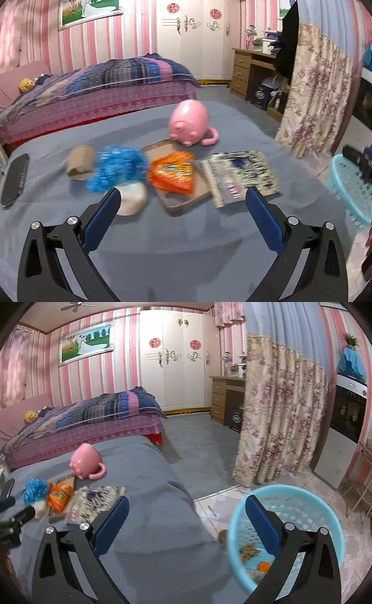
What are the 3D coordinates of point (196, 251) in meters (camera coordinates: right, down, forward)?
(0.013, 0.114, 0.147)

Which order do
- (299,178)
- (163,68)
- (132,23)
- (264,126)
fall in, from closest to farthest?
(299,178) → (163,68) → (264,126) → (132,23)

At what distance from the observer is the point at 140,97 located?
103.5 cm

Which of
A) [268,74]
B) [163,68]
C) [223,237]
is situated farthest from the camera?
[268,74]

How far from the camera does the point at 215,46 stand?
2164 mm

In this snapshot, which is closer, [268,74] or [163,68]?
[163,68]

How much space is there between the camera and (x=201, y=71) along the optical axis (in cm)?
240.2

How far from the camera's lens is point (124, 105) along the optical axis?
1.031 meters

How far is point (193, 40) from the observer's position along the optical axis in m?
2.017

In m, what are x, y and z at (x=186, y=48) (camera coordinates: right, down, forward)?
(0.026, -1.649, 2.074)

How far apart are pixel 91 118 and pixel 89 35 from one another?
2.254 meters

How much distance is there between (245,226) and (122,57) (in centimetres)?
307.1

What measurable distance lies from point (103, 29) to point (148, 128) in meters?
2.951

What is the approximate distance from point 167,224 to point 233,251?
0.089 meters

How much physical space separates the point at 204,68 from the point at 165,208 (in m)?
2.679

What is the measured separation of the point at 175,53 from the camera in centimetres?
207.2

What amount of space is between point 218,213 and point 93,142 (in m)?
0.266

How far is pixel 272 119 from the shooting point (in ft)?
5.089

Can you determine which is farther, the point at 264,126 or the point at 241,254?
the point at 264,126

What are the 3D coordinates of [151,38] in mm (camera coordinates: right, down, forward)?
(-642, -2104, 2237)

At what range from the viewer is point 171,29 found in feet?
5.887

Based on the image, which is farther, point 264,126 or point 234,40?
point 234,40

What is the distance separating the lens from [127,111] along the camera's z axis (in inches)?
41.78
